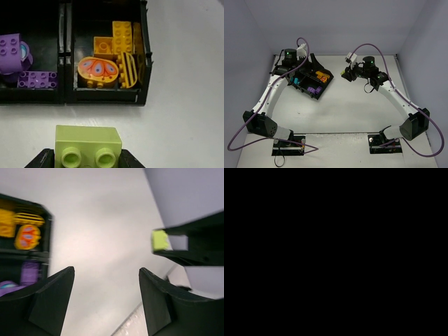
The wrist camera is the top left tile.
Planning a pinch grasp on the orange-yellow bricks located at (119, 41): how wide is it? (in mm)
about 32mm
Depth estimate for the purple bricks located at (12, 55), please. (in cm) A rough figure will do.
about 40cm
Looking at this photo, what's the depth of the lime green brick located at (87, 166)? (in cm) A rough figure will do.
about 13cm
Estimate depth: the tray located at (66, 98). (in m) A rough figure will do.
about 0.40m
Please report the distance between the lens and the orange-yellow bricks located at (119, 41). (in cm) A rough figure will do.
about 45cm
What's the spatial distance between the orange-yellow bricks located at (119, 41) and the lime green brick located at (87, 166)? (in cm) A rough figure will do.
about 35cm
